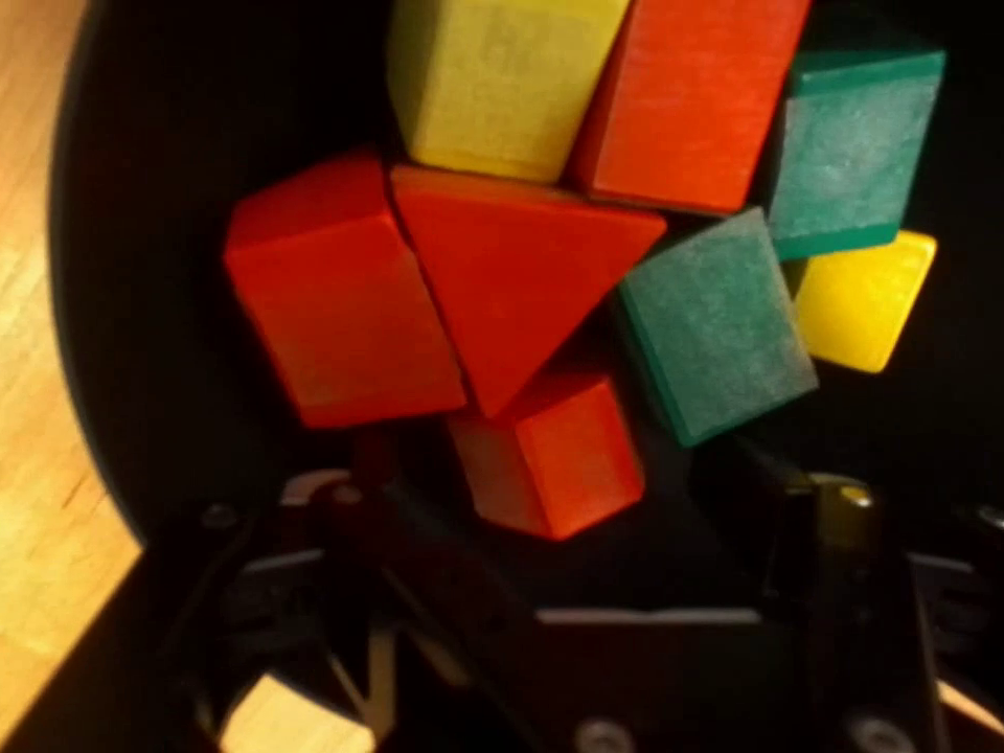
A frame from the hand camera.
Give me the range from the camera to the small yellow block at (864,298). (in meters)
0.144 m.
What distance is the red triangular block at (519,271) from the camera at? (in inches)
4.9 in.
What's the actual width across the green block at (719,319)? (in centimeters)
2.9 cm.
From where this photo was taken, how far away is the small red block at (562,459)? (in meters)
0.142 m.
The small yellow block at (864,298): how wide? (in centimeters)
2.2 cm.
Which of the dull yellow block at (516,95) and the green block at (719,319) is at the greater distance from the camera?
The green block.
